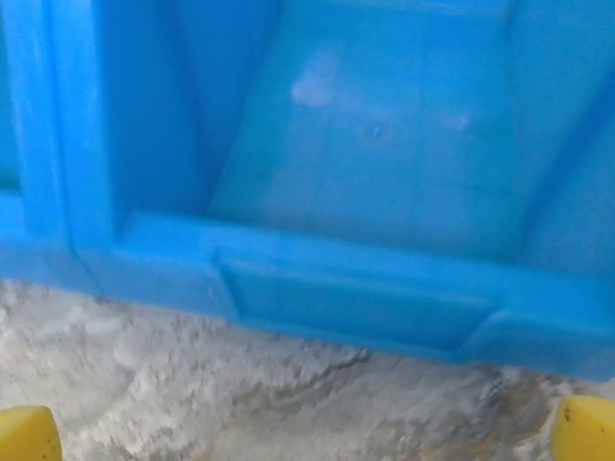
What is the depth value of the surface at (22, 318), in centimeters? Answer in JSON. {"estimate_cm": 18.2}
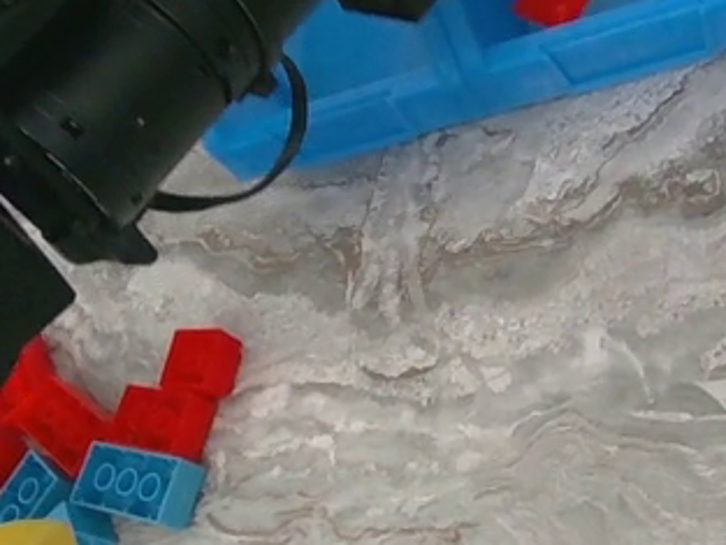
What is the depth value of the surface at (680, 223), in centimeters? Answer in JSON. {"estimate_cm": 39.0}
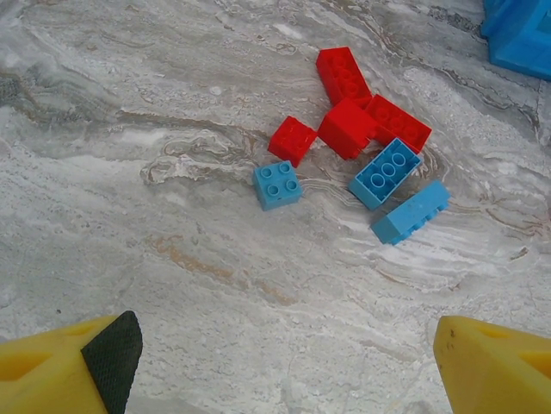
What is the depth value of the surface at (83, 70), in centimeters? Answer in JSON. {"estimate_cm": 30.3}
